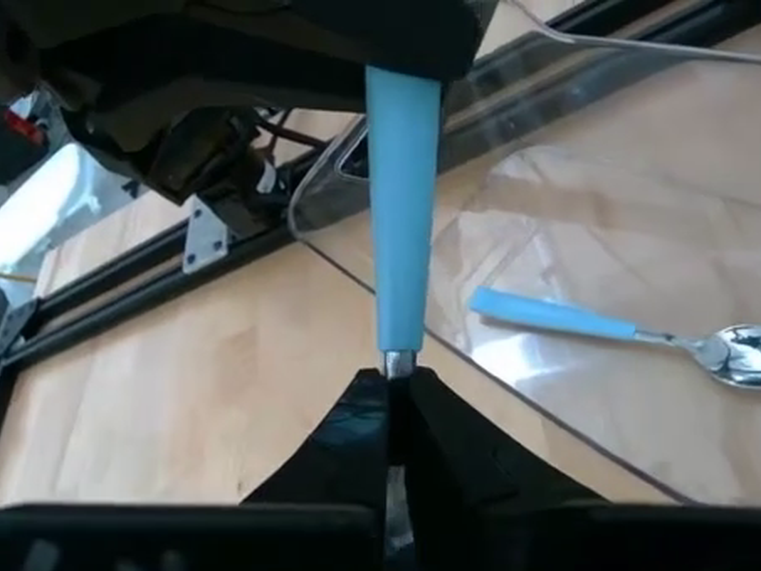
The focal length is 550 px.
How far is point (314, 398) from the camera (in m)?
0.366
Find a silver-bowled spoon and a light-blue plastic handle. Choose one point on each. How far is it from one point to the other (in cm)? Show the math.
Silver-bowled spoon: at (760, 358), depth ≈ 23.0 cm
Light-blue plastic handle: at (518, 309), depth ≈ 30.5 cm
Difference across the image ≈ 8.1 cm
Depth difference = 30.5 − 23.0 = 7.5 cm
Distance = √(difference across the image² + depth difference²) = √(8.1² + 7.5²) = 11.0 cm
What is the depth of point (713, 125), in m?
0.304
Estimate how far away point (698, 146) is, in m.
0.303
